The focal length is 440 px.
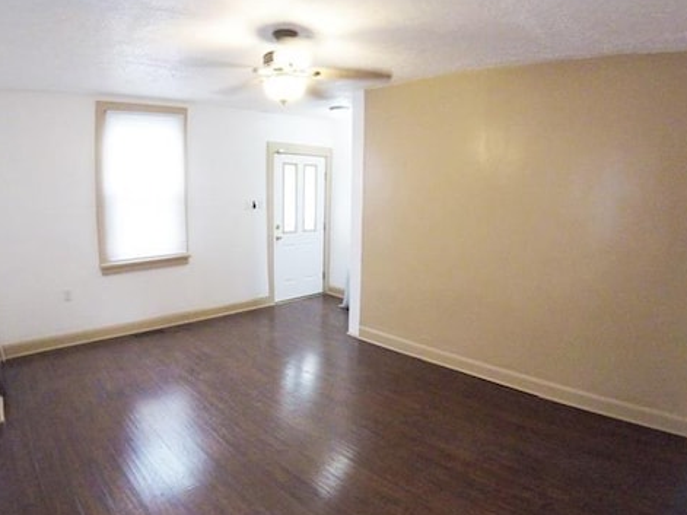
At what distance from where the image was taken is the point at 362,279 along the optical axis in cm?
456

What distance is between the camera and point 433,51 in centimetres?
289

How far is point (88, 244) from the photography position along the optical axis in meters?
4.32

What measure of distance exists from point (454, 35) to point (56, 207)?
12.4 ft

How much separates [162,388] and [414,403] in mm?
1969

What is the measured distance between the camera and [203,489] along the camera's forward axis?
7.36ft

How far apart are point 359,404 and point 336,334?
1.58 metres

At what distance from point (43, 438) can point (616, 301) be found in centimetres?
389

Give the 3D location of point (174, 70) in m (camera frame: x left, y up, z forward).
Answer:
(1.28, 1.40, 3.34)

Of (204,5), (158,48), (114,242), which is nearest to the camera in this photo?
(204,5)

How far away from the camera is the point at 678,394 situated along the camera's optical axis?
2862 mm

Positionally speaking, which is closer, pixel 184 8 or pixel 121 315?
pixel 184 8

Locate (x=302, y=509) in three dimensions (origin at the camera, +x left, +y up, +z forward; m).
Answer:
(0.20, -1.26, 2.11)

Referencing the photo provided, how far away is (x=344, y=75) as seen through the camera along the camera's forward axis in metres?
2.93

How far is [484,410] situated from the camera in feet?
10.4

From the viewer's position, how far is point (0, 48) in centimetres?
271

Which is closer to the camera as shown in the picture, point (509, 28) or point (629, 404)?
point (509, 28)

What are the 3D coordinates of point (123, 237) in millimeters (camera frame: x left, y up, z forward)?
(2302, 207, 4524)

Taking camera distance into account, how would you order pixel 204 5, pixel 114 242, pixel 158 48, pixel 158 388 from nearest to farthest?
pixel 204 5
pixel 158 48
pixel 158 388
pixel 114 242

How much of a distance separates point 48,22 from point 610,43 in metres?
3.13

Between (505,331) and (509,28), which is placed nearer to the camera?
(509,28)

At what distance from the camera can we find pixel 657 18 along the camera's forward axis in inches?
87.8

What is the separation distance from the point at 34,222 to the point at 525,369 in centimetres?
452
